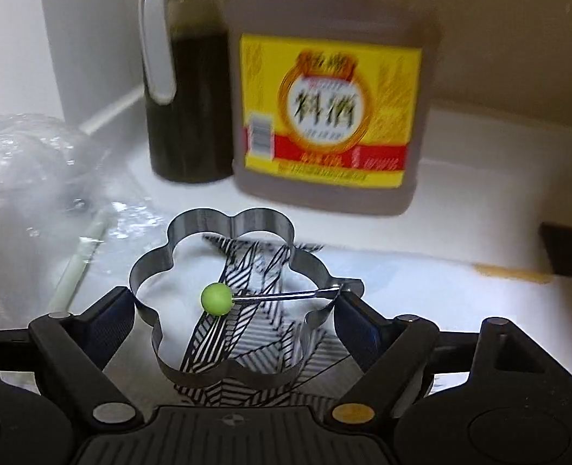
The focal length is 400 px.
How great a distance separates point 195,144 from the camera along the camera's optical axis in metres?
0.291

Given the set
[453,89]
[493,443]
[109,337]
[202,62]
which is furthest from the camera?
[453,89]

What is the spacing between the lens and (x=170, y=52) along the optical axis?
0.228 meters

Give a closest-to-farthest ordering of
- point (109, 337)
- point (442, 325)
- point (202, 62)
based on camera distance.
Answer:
point (109, 337), point (442, 325), point (202, 62)

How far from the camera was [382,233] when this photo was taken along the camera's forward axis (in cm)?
27.2

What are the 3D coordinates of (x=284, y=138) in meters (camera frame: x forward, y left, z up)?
(0.256, 0.001, 0.060)

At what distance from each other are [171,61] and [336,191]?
0.138 m

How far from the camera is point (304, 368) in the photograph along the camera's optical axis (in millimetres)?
176

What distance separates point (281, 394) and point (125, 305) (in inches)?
3.28

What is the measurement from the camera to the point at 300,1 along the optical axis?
8.00 inches

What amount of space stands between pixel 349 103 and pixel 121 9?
0.207m

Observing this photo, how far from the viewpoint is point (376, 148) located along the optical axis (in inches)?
9.73

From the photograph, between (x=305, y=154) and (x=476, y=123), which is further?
(x=476, y=123)

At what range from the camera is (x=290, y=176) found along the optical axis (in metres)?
0.273

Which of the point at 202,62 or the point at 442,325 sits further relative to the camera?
the point at 202,62

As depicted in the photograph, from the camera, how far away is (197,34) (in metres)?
0.240

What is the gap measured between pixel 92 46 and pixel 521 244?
1.148 ft

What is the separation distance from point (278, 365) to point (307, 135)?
142 mm

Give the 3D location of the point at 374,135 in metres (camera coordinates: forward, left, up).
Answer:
(0.242, -0.055, 0.058)

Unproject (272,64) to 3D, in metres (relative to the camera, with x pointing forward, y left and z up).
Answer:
(0.228, 0.007, 0.100)

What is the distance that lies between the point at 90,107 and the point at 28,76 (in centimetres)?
5.6

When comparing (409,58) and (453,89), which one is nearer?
(409,58)

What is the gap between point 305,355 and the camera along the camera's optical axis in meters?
0.179
